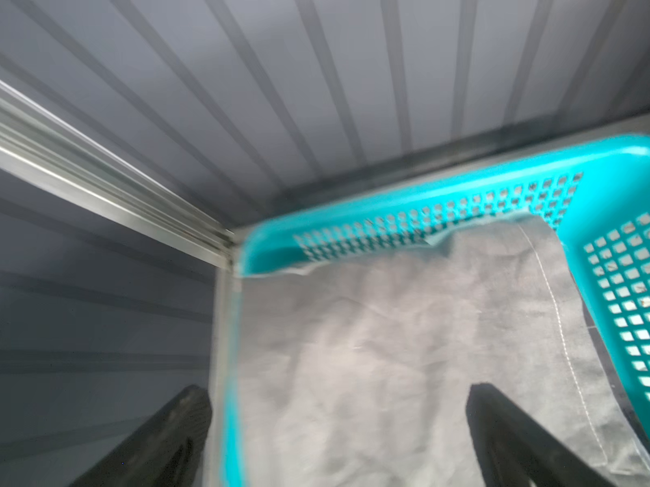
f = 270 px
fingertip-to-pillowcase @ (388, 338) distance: 13.4 cm
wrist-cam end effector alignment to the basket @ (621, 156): right 20.4 cm, then up 5.2 cm
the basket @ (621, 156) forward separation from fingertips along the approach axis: 13.6 cm
